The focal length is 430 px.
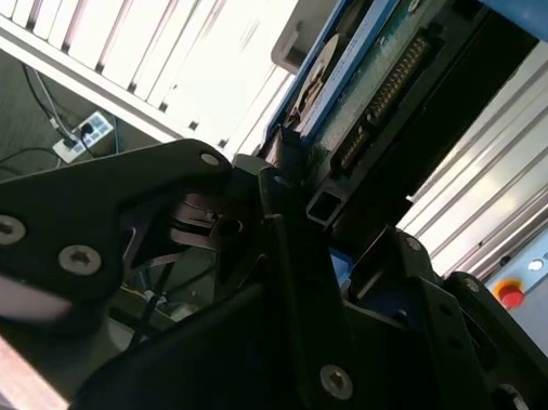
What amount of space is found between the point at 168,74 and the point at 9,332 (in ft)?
1.509

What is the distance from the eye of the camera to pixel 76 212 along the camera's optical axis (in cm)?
7.7

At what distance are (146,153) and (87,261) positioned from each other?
0.038 meters

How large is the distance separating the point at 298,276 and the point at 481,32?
6.9 centimetres

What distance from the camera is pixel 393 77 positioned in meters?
0.106

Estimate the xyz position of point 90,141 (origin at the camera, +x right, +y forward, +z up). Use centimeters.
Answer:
(-61.2, 146.1, 21.4)

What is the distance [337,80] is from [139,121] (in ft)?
1.355

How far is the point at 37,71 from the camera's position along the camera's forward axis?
1378mm

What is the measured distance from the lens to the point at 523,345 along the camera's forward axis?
0.100 meters

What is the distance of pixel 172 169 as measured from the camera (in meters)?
0.100

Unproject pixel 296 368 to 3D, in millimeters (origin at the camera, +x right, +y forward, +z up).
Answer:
(3, 65, -25)

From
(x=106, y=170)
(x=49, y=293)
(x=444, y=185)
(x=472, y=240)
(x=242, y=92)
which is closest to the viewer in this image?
(x=49, y=293)

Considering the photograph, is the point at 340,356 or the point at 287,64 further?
the point at 287,64

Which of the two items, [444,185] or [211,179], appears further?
[444,185]

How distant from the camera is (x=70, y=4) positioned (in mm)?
456

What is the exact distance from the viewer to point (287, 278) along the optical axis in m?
0.081

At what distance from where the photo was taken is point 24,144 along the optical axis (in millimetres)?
1514

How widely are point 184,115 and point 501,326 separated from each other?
17.98 inches

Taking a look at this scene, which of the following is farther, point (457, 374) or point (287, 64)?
point (287, 64)

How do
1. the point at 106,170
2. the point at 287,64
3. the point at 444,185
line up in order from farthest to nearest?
the point at 444,185 → the point at 287,64 → the point at 106,170

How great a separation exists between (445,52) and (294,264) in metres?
0.061

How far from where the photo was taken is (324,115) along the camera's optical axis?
14.9cm

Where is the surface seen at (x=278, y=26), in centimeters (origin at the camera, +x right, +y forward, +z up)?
(0.5, 44.8, 18.7)
